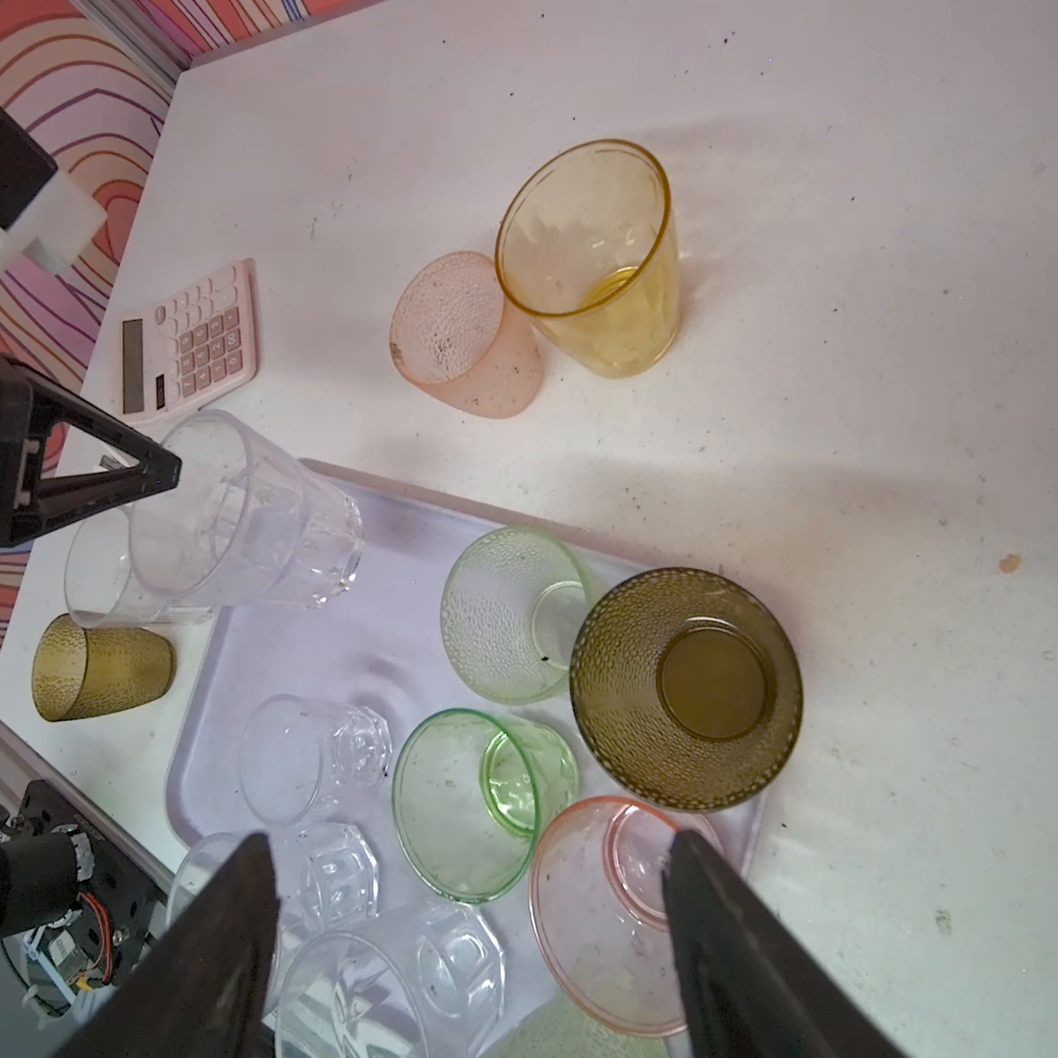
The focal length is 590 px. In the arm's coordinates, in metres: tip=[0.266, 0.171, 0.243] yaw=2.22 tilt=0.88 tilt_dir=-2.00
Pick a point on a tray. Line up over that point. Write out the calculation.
Tray: pixel (363, 648)
Where the gripper would land: (645, 779)
Error right in the image ~ -0.199 m
Error up in the image ~ 0.061 m
Image right, in the arm's axes = (cos(yaw), sin(yaw)) = (cos(2.22), sin(2.22)) = (-0.605, 0.797)
Image up, in the arm's axes = (-sin(yaw), cos(yaw)) = (-0.797, -0.605)
Move = error right * image right + error up * image up = -0.199 * (-0.605, 0.797) + 0.061 * (-0.797, -0.605) = (0.072, -0.196) m
Target = tip + move = (0.266, 0.171) + (0.072, -0.196) = (0.338, -0.025) m
Length of the move = sqrt(0.072**2 + (-0.196)**2) = 0.209 m
Lined up before the move (within 0.02 m)? 0.209 >= 0.02, so no
